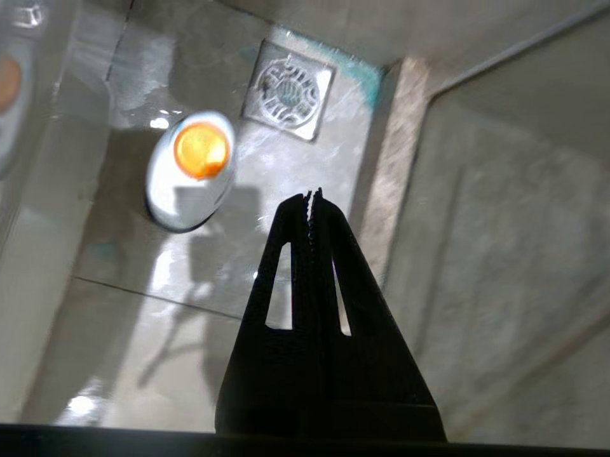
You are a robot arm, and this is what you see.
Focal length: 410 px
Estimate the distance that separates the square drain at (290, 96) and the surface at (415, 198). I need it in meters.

0.21 m

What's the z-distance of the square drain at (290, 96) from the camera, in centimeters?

53 cm

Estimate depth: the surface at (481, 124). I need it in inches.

23 in

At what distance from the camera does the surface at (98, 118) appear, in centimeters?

46 cm

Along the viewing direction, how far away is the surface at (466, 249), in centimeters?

57 cm

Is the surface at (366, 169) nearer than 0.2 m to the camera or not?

no

